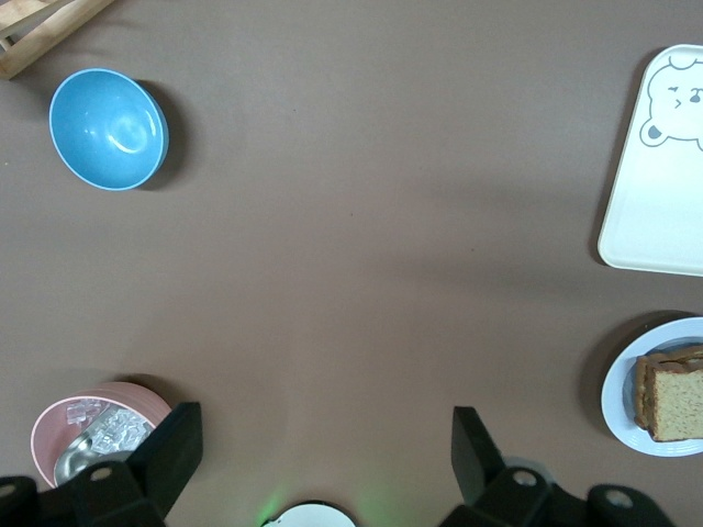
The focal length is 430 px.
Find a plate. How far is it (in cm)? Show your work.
Location: (653, 224)
Endpoints: (650, 62), (650, 270)
Span in the image = 270 - 62 = 208 px
Actual span ≈ 25.7 cm
Distance from the camera = focal length * actual span / span in the image = 430 * 25.7 / 208 = 53.1 cm
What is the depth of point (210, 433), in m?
0.669
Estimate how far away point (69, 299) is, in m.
0.612
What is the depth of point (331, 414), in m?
0.651
